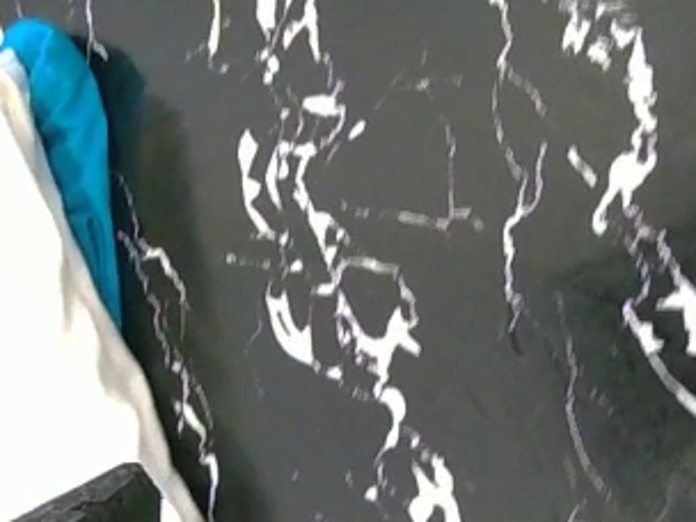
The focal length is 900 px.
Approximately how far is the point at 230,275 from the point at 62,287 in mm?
56

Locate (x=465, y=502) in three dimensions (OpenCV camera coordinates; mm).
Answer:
(33, 68, 244)

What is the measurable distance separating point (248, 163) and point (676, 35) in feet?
0.466

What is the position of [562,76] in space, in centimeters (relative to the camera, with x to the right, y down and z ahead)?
(5.6, -4.8, 23.6)

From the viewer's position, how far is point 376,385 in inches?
10.47

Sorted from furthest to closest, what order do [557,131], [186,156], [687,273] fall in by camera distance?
1. [186,156]
2. [557,131]
3. [687,273]

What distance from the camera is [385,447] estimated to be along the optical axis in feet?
0.860

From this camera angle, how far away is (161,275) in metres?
0.326

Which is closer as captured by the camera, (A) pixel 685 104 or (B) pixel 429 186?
(A) pixel 685 104

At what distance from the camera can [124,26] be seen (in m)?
0.343

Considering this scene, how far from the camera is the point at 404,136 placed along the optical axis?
0.870 ft

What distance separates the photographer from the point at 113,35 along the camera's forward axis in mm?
348

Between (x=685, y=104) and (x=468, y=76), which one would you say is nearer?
(x=685, y=104)

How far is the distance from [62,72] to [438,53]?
0.495ft

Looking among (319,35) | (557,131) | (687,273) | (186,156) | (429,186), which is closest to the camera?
(687,273)

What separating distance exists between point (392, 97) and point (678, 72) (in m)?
0.084

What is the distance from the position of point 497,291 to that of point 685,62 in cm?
7.4

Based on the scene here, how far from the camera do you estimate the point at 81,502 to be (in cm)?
12.2

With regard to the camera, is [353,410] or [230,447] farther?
[230,447]

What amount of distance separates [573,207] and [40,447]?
198 mm

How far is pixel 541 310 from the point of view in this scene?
0.770ft

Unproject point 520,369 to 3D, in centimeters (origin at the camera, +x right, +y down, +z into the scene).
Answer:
(4.7, 2.9, 23.7)

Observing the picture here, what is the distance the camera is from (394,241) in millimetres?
265
